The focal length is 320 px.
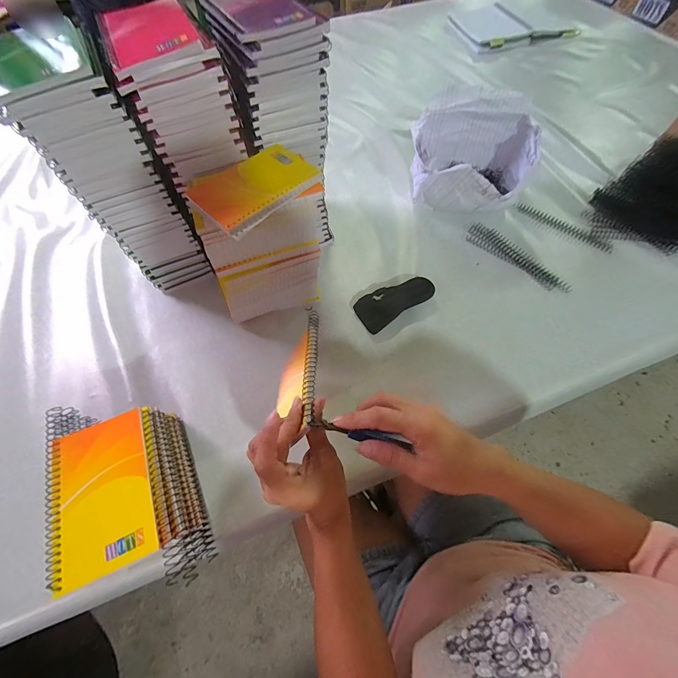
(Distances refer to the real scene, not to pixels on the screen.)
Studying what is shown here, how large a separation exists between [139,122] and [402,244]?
38.9 cm

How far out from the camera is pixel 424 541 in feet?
1.568

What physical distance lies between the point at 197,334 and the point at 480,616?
18.21 inches

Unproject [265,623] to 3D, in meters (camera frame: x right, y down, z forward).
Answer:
(-0.211, 0.817, 0.924)

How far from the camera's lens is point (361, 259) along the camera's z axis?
542 millimetres

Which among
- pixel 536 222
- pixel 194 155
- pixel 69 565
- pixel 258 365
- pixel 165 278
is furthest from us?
pixel 536 222

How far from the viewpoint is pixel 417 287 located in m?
0.481

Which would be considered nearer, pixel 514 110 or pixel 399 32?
pixel 514 110

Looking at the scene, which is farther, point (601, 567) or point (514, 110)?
point (514, 110)

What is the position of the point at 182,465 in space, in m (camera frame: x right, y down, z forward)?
(-0.169, 0.136, 0.347)

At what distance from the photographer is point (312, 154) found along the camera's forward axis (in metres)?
0.419

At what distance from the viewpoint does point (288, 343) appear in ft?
1.521

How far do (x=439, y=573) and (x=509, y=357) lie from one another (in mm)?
287

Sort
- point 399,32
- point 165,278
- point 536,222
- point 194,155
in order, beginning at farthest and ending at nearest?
point 399,32, point 536,222, point 165,278, point 194,155

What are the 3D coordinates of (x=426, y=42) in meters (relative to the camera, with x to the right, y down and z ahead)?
(0.241, -0.813, 0.883)

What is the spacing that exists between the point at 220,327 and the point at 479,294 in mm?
393

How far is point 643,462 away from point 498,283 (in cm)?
109.3

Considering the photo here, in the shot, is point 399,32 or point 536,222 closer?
point 536,222

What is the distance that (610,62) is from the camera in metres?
0.804

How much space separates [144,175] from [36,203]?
0.446 m

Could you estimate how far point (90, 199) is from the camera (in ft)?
1.174

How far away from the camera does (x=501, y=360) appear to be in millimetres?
435

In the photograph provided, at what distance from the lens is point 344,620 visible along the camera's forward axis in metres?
0.287
